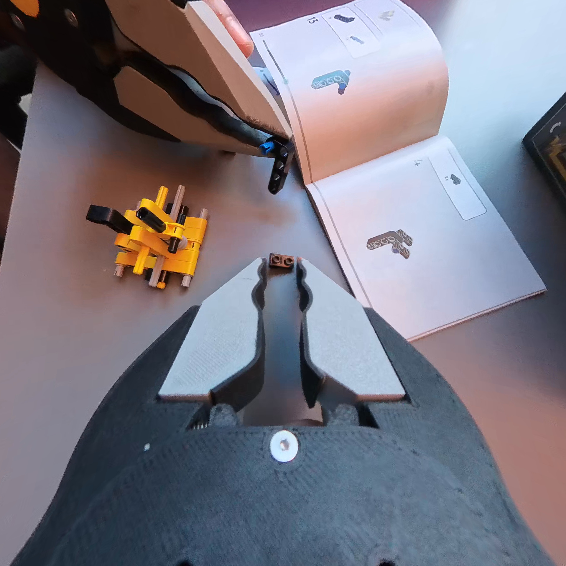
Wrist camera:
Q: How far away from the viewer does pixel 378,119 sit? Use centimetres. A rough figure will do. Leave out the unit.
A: 15
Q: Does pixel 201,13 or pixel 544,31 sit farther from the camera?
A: pixel 544,31
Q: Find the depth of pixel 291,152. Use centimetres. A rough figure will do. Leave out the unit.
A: 13
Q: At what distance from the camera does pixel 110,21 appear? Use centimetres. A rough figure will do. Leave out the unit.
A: 12
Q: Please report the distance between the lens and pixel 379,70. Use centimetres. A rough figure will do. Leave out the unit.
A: 14
